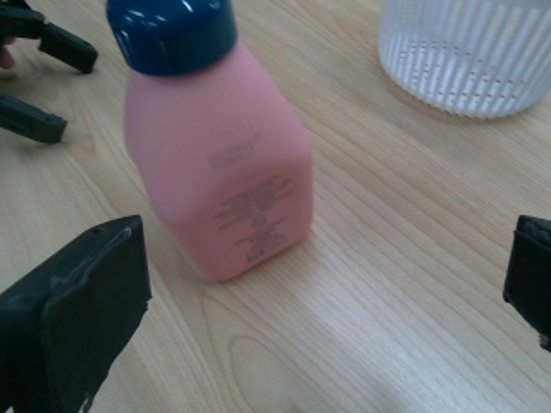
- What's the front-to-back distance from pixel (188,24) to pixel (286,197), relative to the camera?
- 6 cm
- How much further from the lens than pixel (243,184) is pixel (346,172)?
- 9 cm
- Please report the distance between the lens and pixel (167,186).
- 13 cm
